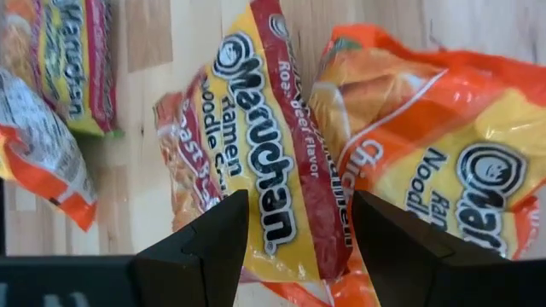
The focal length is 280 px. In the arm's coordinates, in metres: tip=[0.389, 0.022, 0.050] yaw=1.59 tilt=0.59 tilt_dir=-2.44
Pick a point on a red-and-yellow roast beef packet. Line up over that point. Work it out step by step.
Red-and-yellow roast beef packet: pixel (273, 146)
Going straight down, the gripper lands at: (303, 202)
Gap right in the image ≈ -0.010 m
Gap up in the image ≈ 0.022 m
Image right, in the arm's axes = (cos(yaw), sin(yaw)) = (cos(1.59), sin(1.59)) = (-0.019, 1.000)
Image up, in the arm's axes = (-sin(yaw), cos(yaw)) = (-1.000, -0.019)
Move = gap right × image right + gap up × image up = -0.010 × (-0.019, 1.000) + 0.022 × (-1.000, -0.019) = (-0.022, -0.010) m
New position = tip + move = (0.389, 0.022) + (-0.022, -0.010) = (0.367, 0.012) m
Length of the move = √((-0.022)² + (-0.010)²) = 0.024 m
Lined up to begin with (within 0.02 m)? 0.024 ≥ 0.02, so no
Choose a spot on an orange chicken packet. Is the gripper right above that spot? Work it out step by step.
Orange chicken packet: pixel (435, 146)
Going straight down, the gripper lands at: (303, 202)
Gap right in the image ≈ 0.048 m
Gap up in the image ≈ 0.022 m
Image right, in the arm's axes = (cos(yaw), sin(yaw)) = (cos(1.59), sin(1.59)) = (-0.019, 1.000)
Image up, in the arm's axes = (-sin(yaw), cos(yaw)) = (-1.000, -0.019)
Move = gap right × image right + gap up × image up = 0.048 × (-0.019, 1.000) + 0.022 × (-1.000, -0.019) = (-0.023, 0.048) m
New position = tip + move = (0.389, 0.022) + (-0.023, 0.048) = (0.366, 0.070) m
Length of the move = √((-0.023)² + 0.048²) = 0.053 m
Lined up (within 0.02 m)? 0.053 ≥ 0.02, so no
